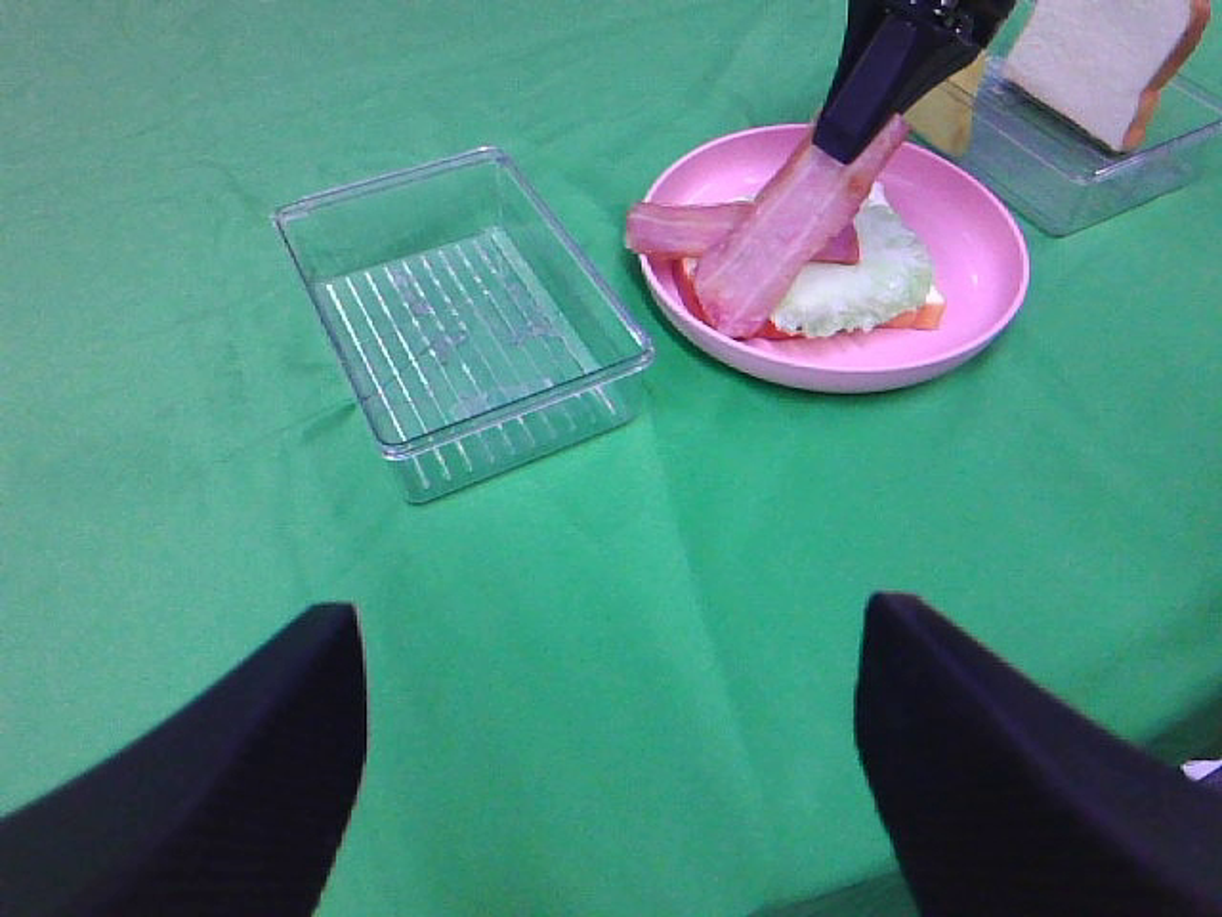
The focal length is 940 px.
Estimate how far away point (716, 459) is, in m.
0.452
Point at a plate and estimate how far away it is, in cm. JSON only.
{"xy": [969, 230], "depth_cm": 54.3}
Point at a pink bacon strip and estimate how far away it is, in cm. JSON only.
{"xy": [816, 191], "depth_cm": 46.5}
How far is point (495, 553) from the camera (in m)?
0.418
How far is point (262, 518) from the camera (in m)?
0.431
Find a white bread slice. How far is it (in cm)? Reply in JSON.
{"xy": [1096, 58], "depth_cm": 60.5}
